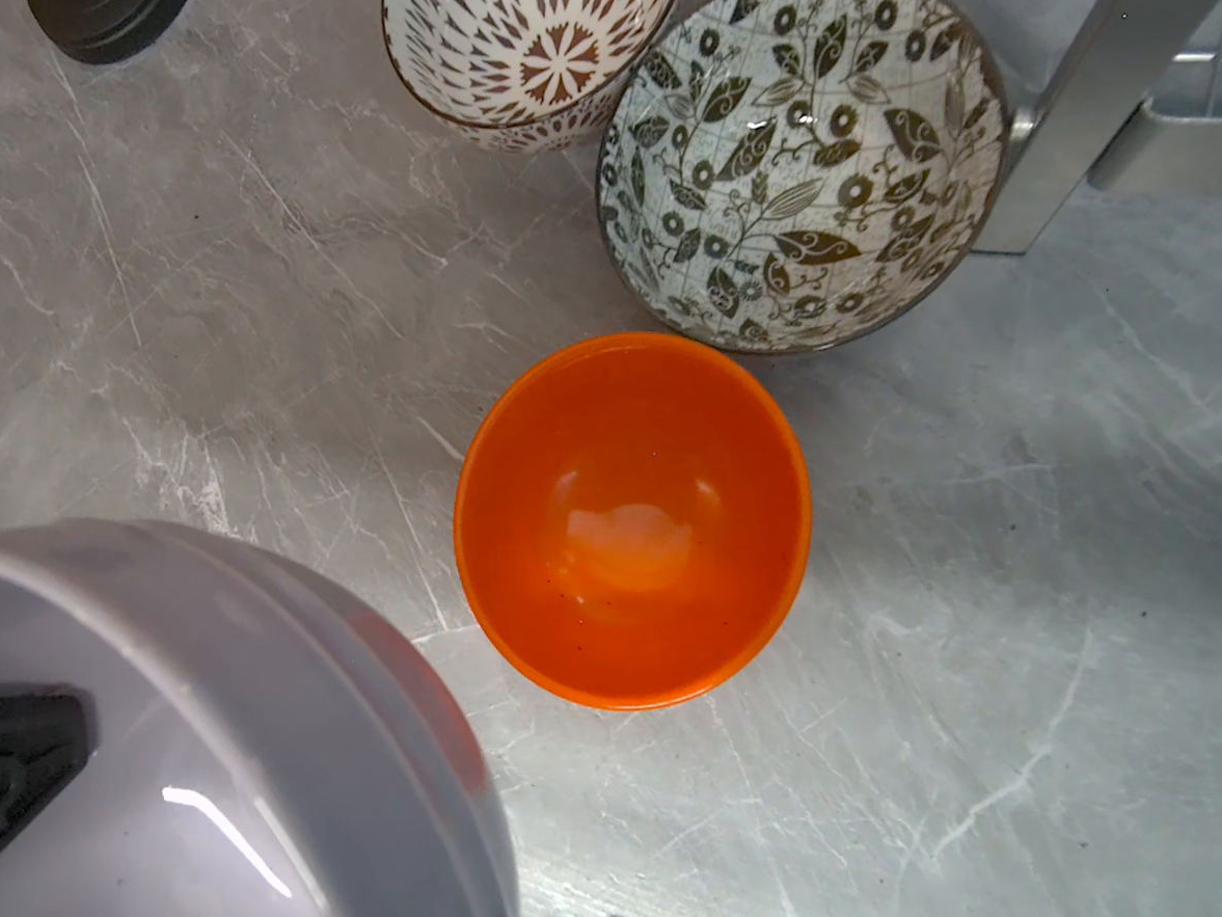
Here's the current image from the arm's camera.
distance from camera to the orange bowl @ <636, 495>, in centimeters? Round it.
About 25 cm.

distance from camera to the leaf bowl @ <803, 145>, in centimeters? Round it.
About 25 cm.

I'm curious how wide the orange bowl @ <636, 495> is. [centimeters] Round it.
About 11 cm.

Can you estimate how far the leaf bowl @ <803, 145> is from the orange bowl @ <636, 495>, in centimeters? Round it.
About 13 cm.

